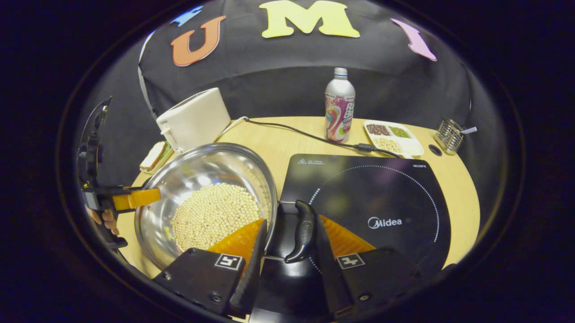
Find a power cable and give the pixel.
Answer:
(305,134)

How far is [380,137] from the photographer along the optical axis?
0.314 meters

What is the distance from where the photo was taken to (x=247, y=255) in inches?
2.97

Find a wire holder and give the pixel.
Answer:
(449, 134)

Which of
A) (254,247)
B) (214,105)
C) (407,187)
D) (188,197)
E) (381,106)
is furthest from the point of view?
(381,106)

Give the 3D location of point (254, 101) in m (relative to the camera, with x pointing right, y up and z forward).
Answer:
(-0.146, 0.297, 0.526)

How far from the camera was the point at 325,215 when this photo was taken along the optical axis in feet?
0.521

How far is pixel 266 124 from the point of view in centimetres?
44.4

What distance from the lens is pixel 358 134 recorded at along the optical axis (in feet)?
1.148

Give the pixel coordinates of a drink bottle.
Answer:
(340,110)

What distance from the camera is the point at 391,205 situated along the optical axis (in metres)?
0.148

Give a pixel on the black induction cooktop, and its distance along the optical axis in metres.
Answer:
(382, 197), 0.161 metres

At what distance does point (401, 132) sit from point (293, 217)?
1.344 feet

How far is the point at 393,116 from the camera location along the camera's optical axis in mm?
466

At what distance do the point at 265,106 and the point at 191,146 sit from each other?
353mm

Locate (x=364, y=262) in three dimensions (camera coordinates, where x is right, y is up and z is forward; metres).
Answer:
(0.042, -0.062, 0.054)

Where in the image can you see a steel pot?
(197, 175)

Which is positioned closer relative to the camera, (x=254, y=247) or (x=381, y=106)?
(x=254, y=247)

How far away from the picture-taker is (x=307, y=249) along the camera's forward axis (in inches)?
4.14

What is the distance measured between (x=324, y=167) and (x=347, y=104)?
0.164 metres

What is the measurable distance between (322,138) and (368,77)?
36.5 centimetres

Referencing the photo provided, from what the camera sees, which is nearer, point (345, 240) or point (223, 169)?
point (345, 240)
